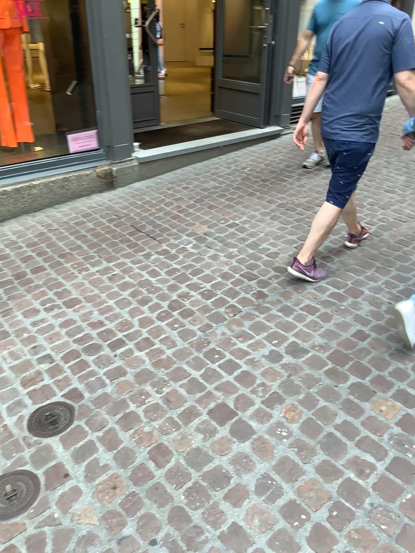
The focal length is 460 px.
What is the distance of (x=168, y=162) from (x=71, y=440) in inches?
128

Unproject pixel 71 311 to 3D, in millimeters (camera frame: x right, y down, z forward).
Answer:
(-787, 236, 2672)

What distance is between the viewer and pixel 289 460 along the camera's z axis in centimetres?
175

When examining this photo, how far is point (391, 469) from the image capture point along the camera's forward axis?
1.70 meters

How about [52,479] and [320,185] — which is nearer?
[52,479]

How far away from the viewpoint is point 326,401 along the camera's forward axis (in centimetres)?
200

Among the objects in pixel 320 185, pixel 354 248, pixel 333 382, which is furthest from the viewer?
pixel 320 185

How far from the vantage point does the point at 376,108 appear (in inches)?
97.3

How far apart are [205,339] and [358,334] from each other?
2.61ft

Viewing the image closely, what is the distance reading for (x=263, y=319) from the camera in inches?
99.8

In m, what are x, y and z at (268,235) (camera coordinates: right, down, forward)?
(0.45, -0.26, 3.38)

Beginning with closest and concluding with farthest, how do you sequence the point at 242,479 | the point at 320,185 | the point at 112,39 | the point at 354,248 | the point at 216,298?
the point at 242,479 < the point at 216,298 < the point at 354,248 < the point at 112,39 < the point at 320,185

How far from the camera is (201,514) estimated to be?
5.20 ft

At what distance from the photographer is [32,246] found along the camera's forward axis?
338 centimetres

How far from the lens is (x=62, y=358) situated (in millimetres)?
2324

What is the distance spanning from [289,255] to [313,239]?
37cm

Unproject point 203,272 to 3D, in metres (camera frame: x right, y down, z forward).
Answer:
(-0.02, 0.01, 2.99)

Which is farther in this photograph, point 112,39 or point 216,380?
point 112,39

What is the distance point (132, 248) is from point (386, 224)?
6.27 feet

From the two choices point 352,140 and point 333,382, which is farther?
point 352,140

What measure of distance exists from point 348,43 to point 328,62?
151 mm

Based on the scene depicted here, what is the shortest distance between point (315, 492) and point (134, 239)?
2248mm

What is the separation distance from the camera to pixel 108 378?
7.20ft
